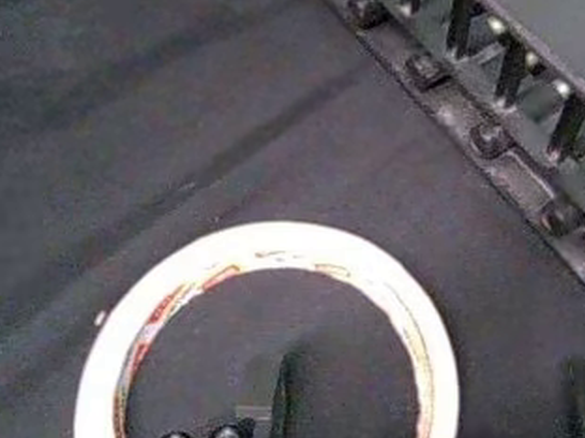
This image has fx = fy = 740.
Question: Is the spot at column 59, row 313 in front of the white tape at pixel column 267, row 395, as seen from the camera? Answer yes or no.
Answer: No

Question: Out of the spot at column 460, row 437 and the spot at column 152, row 107, which is closer in?
Answer: The nearer one is the spot at column 460, row 437.

Question: More than 0.4 m between the camera and the spot at column 237, row 352? Answer yes or no.
Answer: No

Question: At what distance from the camera does the spot at column 323, row 307 appear?
Answer: I'd estimate 0.207 m.

